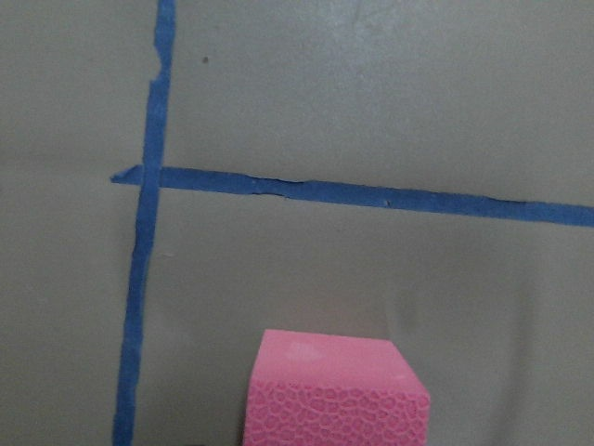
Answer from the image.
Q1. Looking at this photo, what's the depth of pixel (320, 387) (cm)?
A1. ~14.3 centimeters.

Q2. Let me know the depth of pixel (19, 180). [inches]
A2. ~8.0 inches.

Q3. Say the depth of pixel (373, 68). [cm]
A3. ~20.3 centimeters.

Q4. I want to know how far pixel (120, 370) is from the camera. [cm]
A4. ~20.3 centimeters.

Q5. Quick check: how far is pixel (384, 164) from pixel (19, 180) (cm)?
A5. ~17.4 centimeters.

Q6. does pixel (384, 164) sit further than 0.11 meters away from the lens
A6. Yes.

